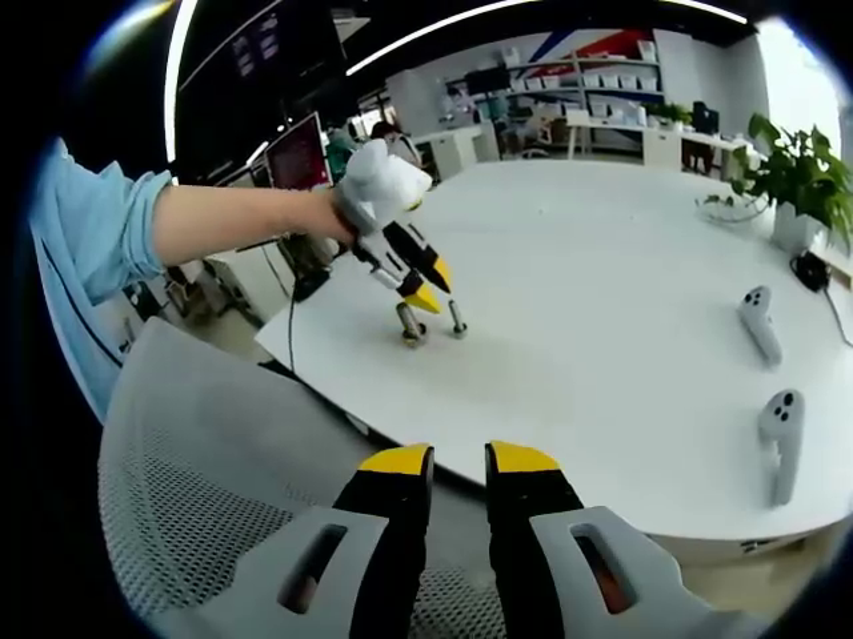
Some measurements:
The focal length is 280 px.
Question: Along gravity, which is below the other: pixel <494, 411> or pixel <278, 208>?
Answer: pixel <494, 411>

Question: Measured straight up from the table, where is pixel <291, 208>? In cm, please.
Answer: roughly 24.2 centimetres

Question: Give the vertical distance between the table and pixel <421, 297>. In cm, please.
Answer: roughly 9.5 centimetres

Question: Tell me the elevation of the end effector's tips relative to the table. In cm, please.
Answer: roughly 14.6 centimetres

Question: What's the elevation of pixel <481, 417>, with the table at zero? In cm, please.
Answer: roughly 0.0 centimetres

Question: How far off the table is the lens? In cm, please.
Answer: roughly 27.1 centimetres

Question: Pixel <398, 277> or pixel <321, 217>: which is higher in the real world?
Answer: pixel <321, 217>

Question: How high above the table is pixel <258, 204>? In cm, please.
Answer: roughly 26.4 centimetres

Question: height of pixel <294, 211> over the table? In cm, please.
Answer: roughly 23.7 centimetres

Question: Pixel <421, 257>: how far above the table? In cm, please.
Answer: roughly 11.8 centimetres

